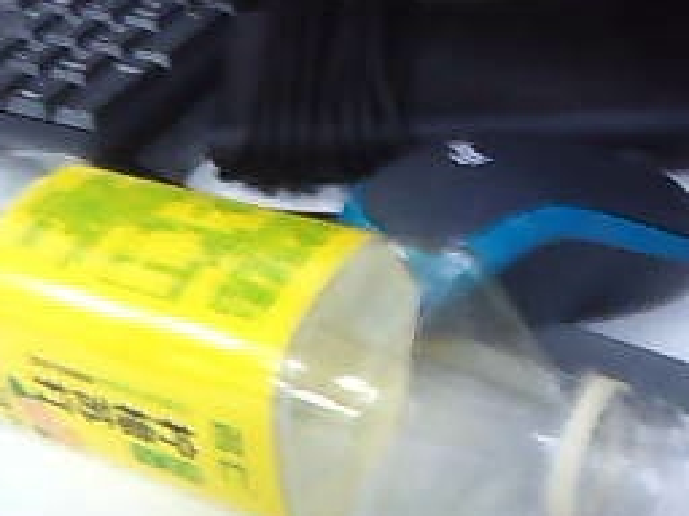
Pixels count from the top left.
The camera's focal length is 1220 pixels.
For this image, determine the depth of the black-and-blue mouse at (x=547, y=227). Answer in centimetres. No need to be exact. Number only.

28

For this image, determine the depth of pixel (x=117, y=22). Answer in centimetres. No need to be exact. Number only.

41

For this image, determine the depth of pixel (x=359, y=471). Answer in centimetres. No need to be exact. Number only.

24

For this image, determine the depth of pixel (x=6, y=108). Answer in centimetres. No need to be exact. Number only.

38

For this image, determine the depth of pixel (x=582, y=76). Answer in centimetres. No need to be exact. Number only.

34

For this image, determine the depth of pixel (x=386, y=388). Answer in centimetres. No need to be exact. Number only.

23

